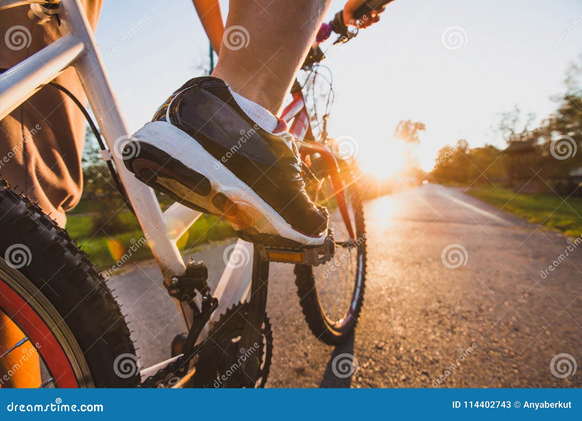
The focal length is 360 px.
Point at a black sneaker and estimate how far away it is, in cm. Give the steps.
Pixel: (227, 167)
Opposite edges: (154, 116), (325, 235)
Apparent size = √((325 − 154)² + (235 − 116)²) = 208 px
Real size ≈ 25.3 cm
Distance from the camera = focal length × real size ÷ apparent size = 360 × 25.3 ÷ 208 = 43.8 cm
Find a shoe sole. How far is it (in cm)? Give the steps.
Pixel: (208, 186)
Opposite edges: (132, 136), (319, 245)
Apparent size = √((319 − 132)² + (245 − 136)²) = 216 px
Real size ≈ 25.3 cm
Distance from the camera = focal length × real size ÷ apparent size = 360 × 25.3 ÷ 216 = 42.2 cm
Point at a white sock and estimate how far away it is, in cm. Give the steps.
Pixel: (256, 112)
Opposite edges: (228, 88), (275, 127)
Apparent size = √((275 − 228)² + (127 − 88)²) = 61 px
Real size ≈ 7.8 cm
Distance from the camera = focal length × real size ÷ apparent size = 360 × 7.8 ÷ 61 = 46.0 cm
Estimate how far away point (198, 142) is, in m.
0.424
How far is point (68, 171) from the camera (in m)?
0.591
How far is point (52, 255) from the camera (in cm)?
40.5
